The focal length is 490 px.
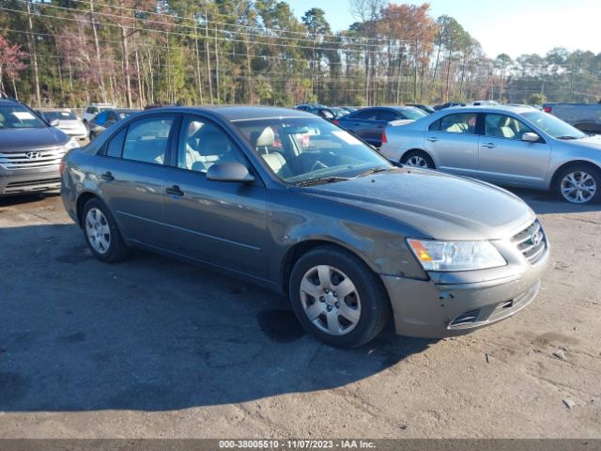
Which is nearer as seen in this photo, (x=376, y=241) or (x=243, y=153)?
(x=376, y=241)

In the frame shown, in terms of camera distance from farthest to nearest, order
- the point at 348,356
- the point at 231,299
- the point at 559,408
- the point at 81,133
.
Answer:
the point at 81,133 > the point at 231,299 > the point at 348,356 > the point at 559,408

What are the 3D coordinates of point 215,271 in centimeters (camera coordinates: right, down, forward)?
(-72, 39, 414)

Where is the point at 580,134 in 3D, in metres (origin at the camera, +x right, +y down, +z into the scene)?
(4.88, -1.58, 8.47)

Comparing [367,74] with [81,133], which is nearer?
[81,133]

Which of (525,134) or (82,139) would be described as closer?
(525,134)

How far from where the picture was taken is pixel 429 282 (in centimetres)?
288

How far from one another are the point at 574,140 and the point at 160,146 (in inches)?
267

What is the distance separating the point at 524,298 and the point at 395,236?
3.34ft

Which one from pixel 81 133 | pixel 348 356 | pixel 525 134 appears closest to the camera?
pixel 348 356

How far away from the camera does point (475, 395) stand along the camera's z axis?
9.39 feet

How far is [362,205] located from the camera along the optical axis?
127 inches

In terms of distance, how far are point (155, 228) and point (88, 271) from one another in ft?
3.55

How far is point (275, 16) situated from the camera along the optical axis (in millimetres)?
72312

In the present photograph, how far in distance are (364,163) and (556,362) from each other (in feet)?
6.98

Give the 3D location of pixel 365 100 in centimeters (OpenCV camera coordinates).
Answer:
(1052, -2020, 7844)

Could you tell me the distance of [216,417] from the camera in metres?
2.69

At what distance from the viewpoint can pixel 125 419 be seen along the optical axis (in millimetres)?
2680

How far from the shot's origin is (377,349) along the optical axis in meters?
3.38

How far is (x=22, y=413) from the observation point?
2.75 m

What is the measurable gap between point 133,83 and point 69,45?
10079mm

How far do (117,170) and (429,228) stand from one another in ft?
10.5

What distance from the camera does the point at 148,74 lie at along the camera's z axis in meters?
54.6
